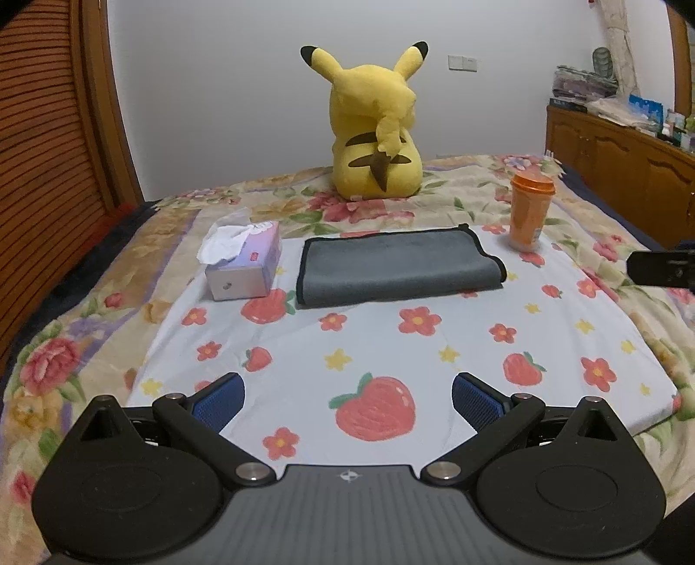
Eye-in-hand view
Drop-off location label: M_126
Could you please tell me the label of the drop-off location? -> M_126
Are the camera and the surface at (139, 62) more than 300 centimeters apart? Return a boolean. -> False
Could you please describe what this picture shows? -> A black gripper faces a bed with a floral cover and a white strawberry-print cloth, on which sit a tissue box, a dark grey mat and an orange lidded container, with a yellow plush toy behind them.
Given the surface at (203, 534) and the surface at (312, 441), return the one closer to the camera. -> That would be the surface at (203, 534).
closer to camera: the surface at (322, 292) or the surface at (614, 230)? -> Looks like the surface at (322, 292).
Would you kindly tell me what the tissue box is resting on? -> On the white printed cloth.
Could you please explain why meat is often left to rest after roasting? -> Resting lets the juices settle back into the meat, so it stays moist when sliced.
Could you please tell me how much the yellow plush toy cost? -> I'm sorry, but I can't tell its price from the photo.
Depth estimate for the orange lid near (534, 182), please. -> Close to 44.6 centimeters.
